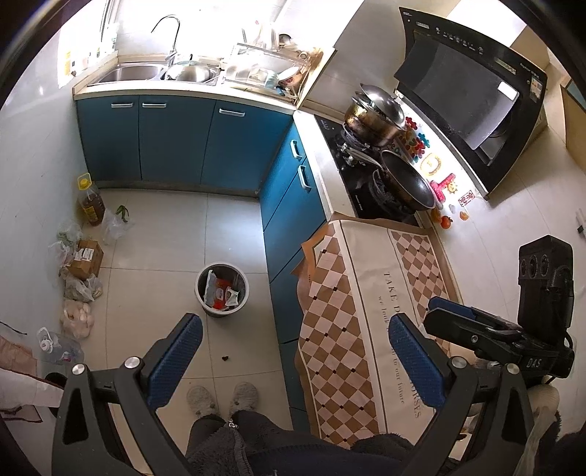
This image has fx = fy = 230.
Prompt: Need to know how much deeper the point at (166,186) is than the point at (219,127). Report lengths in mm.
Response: 295

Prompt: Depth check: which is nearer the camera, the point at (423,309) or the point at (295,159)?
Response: point at (423,309)

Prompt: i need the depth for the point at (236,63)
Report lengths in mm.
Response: 750

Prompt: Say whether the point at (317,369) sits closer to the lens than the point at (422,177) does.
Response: Yes

